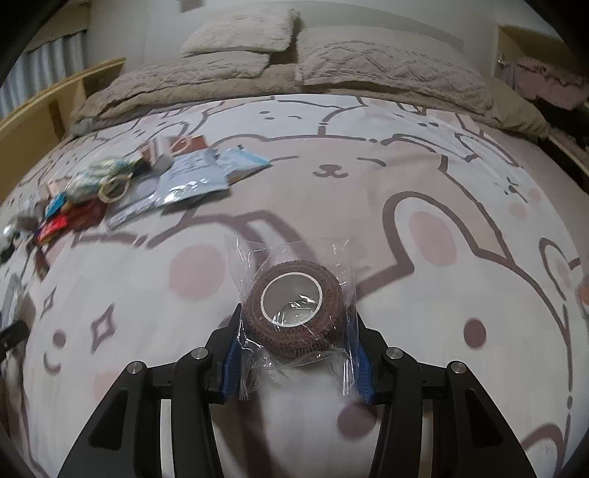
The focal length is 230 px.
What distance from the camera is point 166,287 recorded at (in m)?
0.13

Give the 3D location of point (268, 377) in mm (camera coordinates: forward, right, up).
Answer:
(94, -13, -58)

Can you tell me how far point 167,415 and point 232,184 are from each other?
0.19 m

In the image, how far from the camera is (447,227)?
6.32 inches

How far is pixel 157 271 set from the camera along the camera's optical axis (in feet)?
0.44

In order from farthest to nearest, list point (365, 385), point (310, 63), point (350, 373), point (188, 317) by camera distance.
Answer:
point (310, 63)
point (188, 317)
point (350, 373)
point (365, 385)

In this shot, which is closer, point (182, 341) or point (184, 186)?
point (182, 341)

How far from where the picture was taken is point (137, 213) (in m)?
0.18

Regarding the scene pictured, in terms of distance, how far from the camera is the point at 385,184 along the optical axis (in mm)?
200

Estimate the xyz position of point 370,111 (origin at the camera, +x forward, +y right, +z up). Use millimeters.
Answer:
(370, 145, 278)

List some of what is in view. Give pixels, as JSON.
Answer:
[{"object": "clear wrapper", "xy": [294, 309]}]

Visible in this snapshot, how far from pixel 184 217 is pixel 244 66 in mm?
594

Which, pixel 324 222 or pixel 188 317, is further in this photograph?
pixel 324 222

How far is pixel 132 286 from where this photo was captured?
12.7 centimetres

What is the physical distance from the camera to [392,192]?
0.628ft

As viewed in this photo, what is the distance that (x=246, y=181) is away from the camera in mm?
206

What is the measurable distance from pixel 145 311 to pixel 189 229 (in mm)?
74
